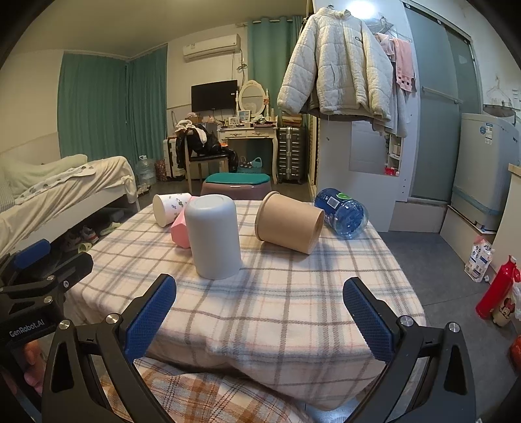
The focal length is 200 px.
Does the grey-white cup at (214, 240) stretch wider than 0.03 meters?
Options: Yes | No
Yes

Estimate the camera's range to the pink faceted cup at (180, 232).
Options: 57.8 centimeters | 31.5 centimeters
31.5 centimeters

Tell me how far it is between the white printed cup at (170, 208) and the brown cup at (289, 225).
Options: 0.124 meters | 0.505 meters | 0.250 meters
0.250 meters

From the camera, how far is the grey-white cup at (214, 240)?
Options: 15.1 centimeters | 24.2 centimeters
24.2 centimeters

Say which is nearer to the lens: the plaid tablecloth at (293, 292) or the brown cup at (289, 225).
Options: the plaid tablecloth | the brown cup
the plaid tablecloth

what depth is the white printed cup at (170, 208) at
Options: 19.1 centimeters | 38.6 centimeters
38.6 centimeters

